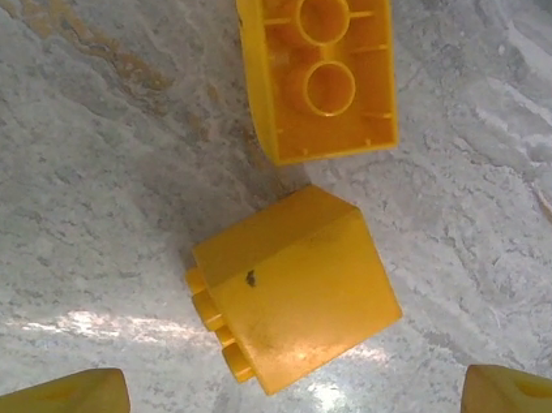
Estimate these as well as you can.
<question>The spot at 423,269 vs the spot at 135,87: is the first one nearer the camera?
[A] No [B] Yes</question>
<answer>[A] No</answer>
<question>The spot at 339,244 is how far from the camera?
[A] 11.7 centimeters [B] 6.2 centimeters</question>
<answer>[A] 11.7 centimeters</answer>
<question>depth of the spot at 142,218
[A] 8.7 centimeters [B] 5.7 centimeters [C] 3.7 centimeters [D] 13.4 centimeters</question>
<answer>[D] 13.4 centimeters</answer>
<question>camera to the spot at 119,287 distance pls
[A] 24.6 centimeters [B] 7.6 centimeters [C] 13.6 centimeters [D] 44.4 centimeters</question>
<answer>[C] 13.6 centimeters</answer>
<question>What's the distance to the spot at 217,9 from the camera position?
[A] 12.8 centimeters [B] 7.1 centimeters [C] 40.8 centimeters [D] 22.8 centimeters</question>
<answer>[A] 12.8 centimeters</answer>
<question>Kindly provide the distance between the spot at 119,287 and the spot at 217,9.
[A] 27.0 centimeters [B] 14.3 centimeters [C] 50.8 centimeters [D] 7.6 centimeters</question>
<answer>[D] 7.6 centimeters</answer>
